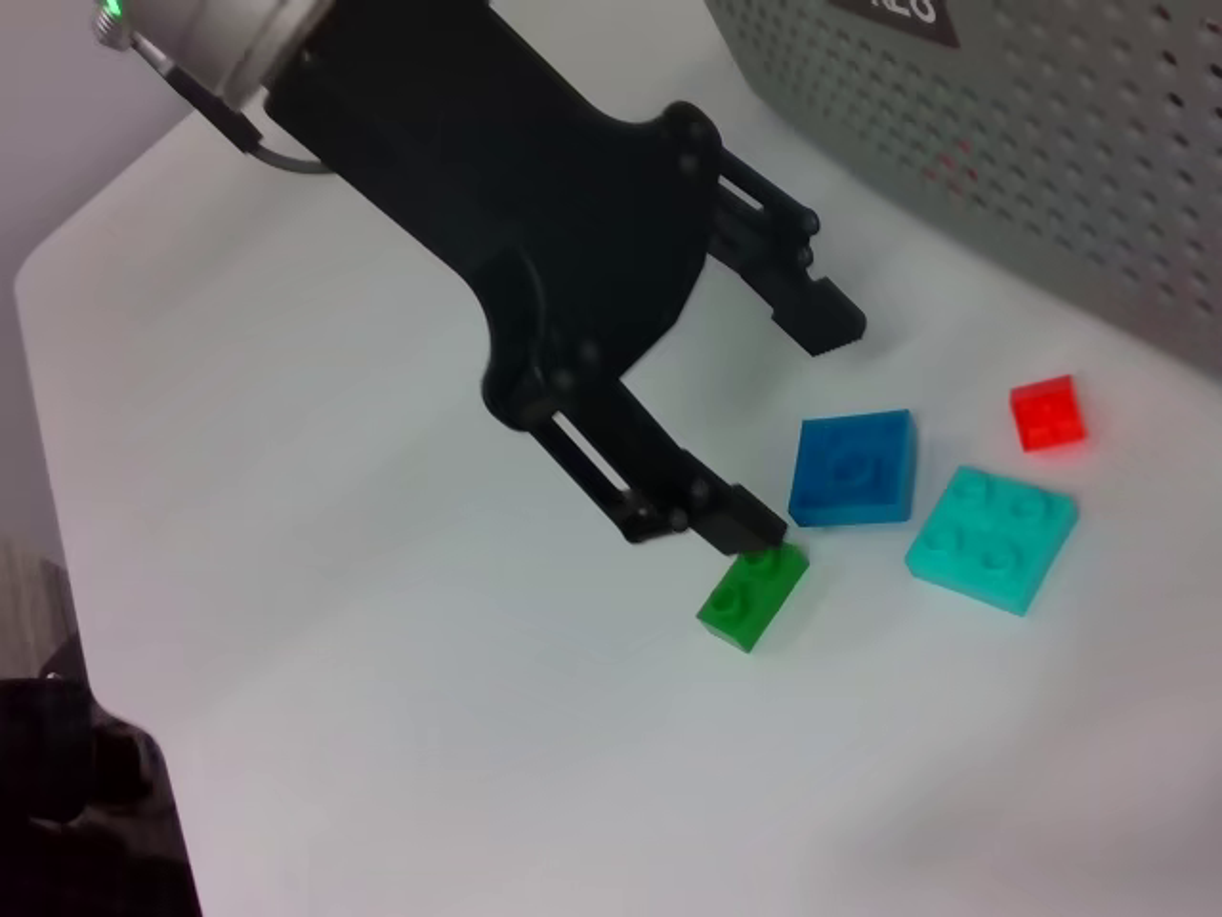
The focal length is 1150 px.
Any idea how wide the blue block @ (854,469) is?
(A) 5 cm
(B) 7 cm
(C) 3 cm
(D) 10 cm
C
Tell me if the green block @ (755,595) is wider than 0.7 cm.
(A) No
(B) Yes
B
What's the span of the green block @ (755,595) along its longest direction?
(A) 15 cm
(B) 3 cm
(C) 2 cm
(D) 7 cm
B
